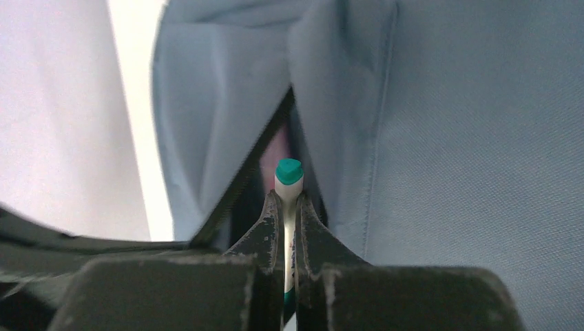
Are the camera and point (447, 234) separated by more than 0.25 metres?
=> No
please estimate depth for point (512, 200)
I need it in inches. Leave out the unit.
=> 5.3
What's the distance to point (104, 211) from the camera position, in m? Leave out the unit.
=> 0.552
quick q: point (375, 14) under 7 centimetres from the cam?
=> No
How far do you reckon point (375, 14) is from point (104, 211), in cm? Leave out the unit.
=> 58.8
